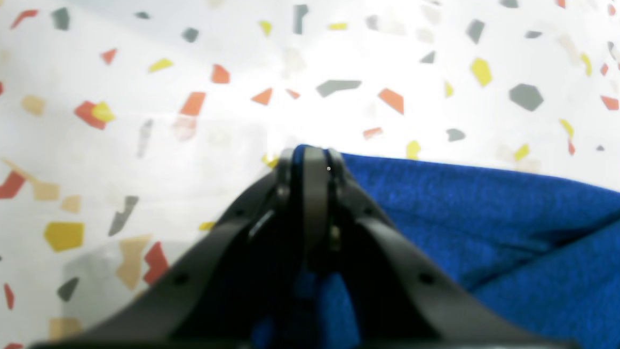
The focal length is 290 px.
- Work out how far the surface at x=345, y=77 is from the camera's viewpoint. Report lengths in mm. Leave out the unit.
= 133
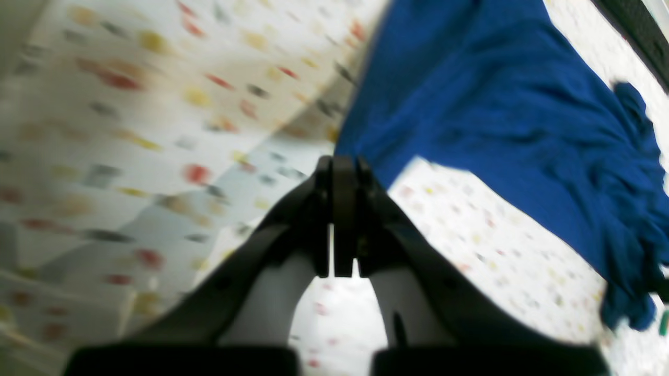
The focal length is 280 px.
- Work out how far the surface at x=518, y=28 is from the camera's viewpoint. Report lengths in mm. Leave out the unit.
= 323
